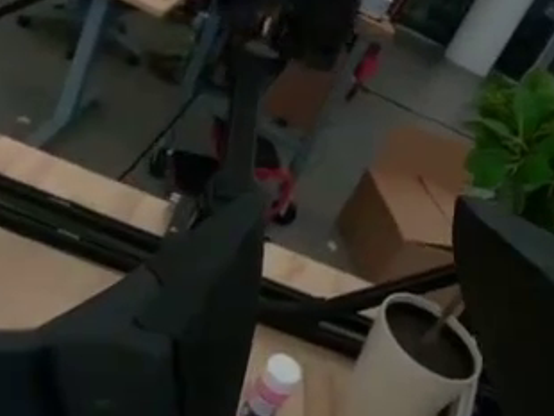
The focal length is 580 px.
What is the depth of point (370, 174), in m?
2.786
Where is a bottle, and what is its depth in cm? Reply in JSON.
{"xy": [281, 377], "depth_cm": 60.5}
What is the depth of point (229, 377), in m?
0.080
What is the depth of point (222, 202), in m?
0.686
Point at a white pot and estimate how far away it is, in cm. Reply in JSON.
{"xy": [401, 395], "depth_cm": 64.7}
